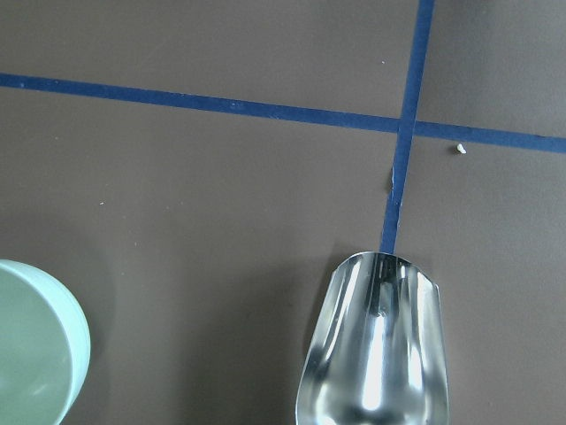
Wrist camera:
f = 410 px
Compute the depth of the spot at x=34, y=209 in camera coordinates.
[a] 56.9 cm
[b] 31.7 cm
b
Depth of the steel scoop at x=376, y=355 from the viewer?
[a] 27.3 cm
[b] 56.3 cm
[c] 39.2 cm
a
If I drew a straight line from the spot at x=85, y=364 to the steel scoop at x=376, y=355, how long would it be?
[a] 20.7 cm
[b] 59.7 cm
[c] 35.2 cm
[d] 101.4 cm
a
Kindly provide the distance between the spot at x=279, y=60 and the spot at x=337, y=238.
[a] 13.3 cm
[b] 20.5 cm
a
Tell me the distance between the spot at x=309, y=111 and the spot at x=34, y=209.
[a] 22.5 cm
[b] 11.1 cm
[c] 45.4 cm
a
